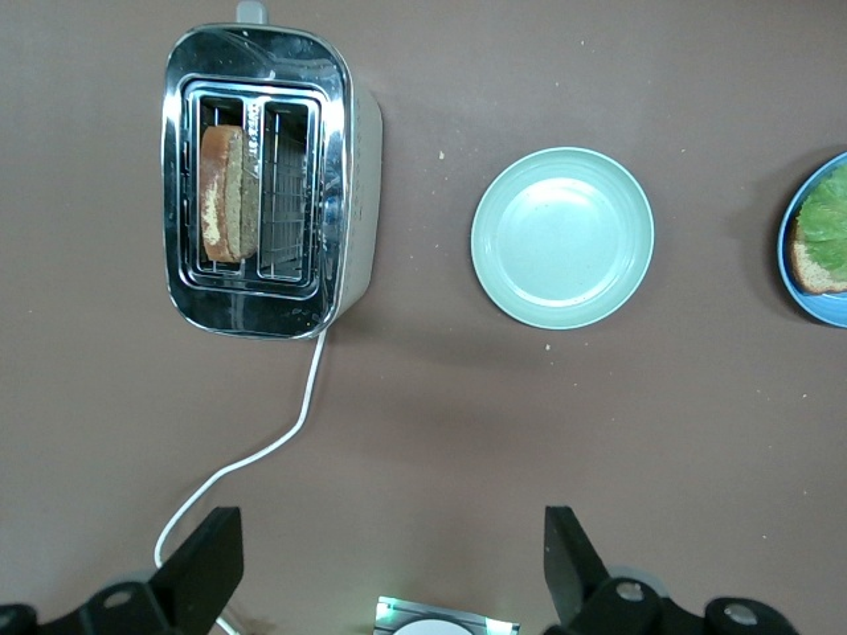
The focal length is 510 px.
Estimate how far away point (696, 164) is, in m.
0.559
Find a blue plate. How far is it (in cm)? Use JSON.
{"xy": [827, 307], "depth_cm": 57.0}
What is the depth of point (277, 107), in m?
0.404
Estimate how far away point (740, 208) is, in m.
0.567
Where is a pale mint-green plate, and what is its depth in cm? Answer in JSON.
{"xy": [563, 224], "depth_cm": 57.3}
